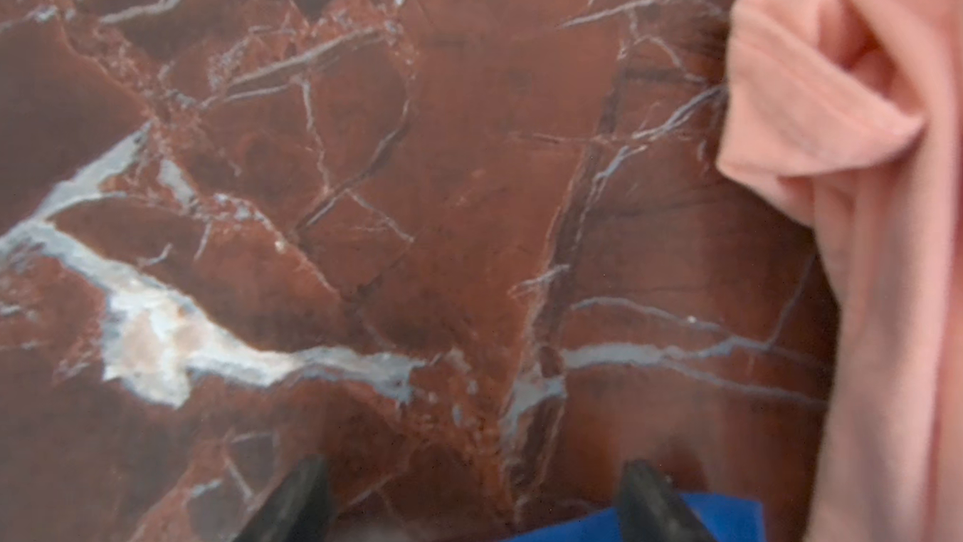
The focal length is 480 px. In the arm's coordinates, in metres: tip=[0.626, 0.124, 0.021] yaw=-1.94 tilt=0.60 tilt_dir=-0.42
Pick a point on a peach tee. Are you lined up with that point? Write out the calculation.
Peach tee: at (913, 145)
Where the gripper would land if lowered vertically: (462, 469)
Error right in the picture ~ 0.073 m
Error up in the picture ~ 0.057 m
Picture right, in the arm's axes = (cos(yaw), sin(yaw)) = (cos(-1.94), sin(-1.94)) = (-0.361, -0.933)
Picture up, in the arm's axes = (-sin(yaw), cos(yaw)) = (0.933, -0.361)
Move = error right * picture right + error up * picture up = 0.073 * (-0.361, -0.933) + 0.057 * (0.933, -0.361) = (0.027, -0.089) m
Target = tip + move = (0.626, 0.124) + (0.027, -0.089) = (0.653, 0.035) m
Length of the move = sqrt(0.027**2 + (-0.089)**2) = 0.093 m
Lined up (within 0.02 m)? 0.093 >= 0.02, so no
